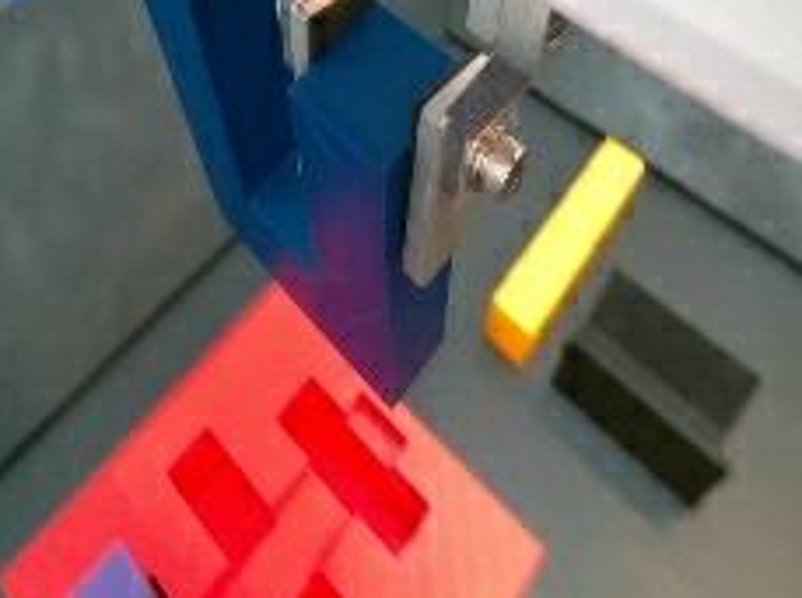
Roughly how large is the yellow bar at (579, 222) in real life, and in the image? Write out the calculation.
Actual size ≈ 20.1 cm
Edges: (499, 344), (627, 152)
Apparent size = √((627 − 499)² + (344 − 152)²) = 231 px
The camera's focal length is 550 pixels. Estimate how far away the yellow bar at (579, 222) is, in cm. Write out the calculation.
Distance = focal length × actual size / apparent size = 550 × 20.1 / 231 = 47.9 cm
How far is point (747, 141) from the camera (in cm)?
50.7
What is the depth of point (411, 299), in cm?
17.2
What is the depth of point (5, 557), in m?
0.379
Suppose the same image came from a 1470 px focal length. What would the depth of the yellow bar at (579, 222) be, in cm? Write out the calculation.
Distance = focal length × actual size / apparent size = 1470 × 20.1 / 231 = 127.9 cm
